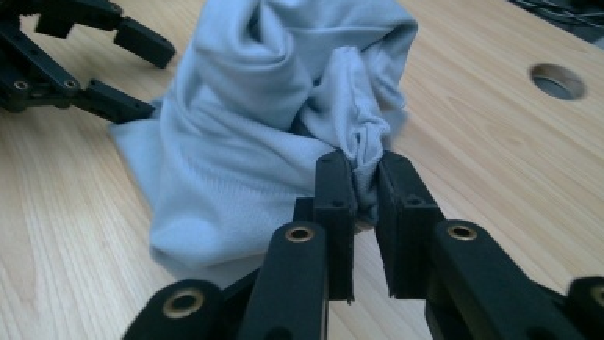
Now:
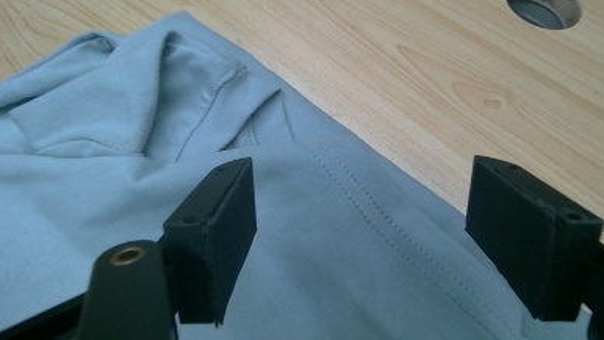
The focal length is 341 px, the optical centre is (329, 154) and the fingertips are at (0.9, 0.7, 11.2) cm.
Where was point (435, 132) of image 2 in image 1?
[471, 155]
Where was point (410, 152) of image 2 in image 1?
[453, 165]
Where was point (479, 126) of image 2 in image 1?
[504, 155]
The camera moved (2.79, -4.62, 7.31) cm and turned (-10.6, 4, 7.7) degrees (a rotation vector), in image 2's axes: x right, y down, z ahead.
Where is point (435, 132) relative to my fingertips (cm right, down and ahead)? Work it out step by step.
In image 1: (471, 155)
Lens distortion: small
With the camera's turn undone = (471, 155) rotated by (10.6, -4, -7.7) degrees = (441, 75)
Disparity in y = 75 − 132 = -57 px
Pixels from centre = 75 − 154 = -79 px
Depth = (focal length × move down − pixels from centre × move ahead) / disparity = (341 × (-4.62) − (-79) × 7.31) / (-57) = (-1575.42 − (-577.49)) / (-57) = -997.93 / (-57) = 17.5 cm
Right of the camera = (x − centre x) × depth / focal length = (435 − 329) × 17.5 / 341 = 5.4 cm
Down from the camera = (y − centre y) × depth / focal length = (132 − 154) × 17.5 / 341 = -1.1 cm
Offset = (right, down, depth) − fingertips = (5.4, -1.1, 17.5) − (0.9, 0.7, 11.2) = (4.5, -1.8, 6.3) cm
If I closed now, would that point be between the fingertips? no
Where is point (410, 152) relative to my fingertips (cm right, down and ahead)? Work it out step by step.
In image 1: (453, 165)
Lens distortion: small
With the camera's turn undone = (453, 165) rotated by (10.6, -4, -7.7) degrees = (424, 87)
Disparity in y = 87 − 152 = -65 px
Pixels from centre = 87 − 154 = -67 px
Depth = (focal length × move down − pixels from centre × move ahead) / disparity = (341 × (-4.62) − (-67) × 7.31) / (-65) = (-1575.42 − (-489.77)) / (-65) = -1085.65 / (-65) = 16.7 cm
Right of the camera = (x − centre x) × depth / focal length = (410 − 329) × 16.7 / 341 = 4.0 cm
Down from the camera = (y − centre y) × depth / focal length = (152 − 154) × 16.7 / 341 = -0.1 cm
Offset = (right, down, depth) − fingertips = (4.0, -0.1, 16.7) − (0.9, 0.7, 11.2) = (3.1, -0.8, 5.5) cm
If I closed now, would that point be between the fingertips? no
